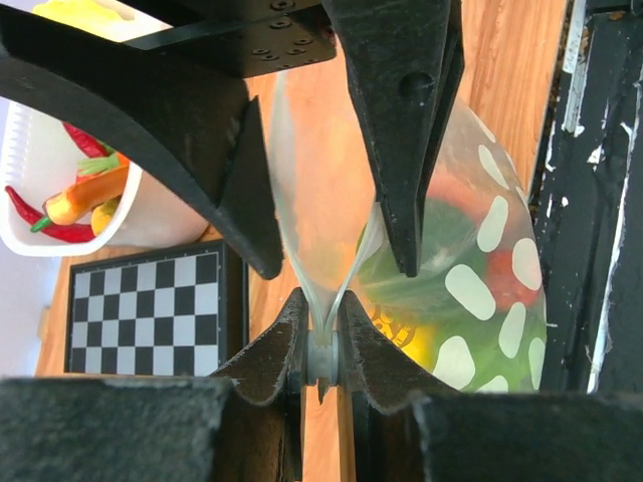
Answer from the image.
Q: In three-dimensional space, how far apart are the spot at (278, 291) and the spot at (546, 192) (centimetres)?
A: about 29.4 cm
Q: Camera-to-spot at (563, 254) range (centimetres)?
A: about 35.7 cm
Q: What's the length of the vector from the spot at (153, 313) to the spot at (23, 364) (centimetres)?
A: about 37.0 cm
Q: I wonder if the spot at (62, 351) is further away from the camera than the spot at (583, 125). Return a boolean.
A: true
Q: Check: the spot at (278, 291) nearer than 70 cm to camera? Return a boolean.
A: true
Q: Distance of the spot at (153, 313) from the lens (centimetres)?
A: about 54.8 cm
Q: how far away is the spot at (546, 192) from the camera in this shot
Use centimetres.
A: about 37.2 cm
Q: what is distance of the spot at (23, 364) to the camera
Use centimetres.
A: about 73.7 cm
